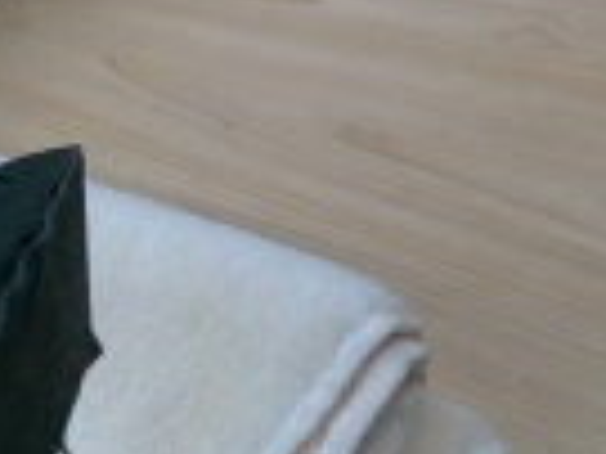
Is the point at (581,56) in front of the point at (325,334), as seen from the camera? Return a boolean.
=> false
At what distance from the camera does the point at (262,105) appear, in cm? Number only.
=> 30.2
Tell me the distance from the camera to the point at (262,177). I need it in cm. Number only.
=> 28.4
Am I right that the point at (540,451) is closer to the camera than the point at (545,191), or not? Return a boolean.
=> true
What's the depth to the point at (168,87), in cm? Number only.
=> 31.3
What is the distance between the point at (168,87) and the point at (545,191), measured point to point, in cm? Number only.
=> 12.4
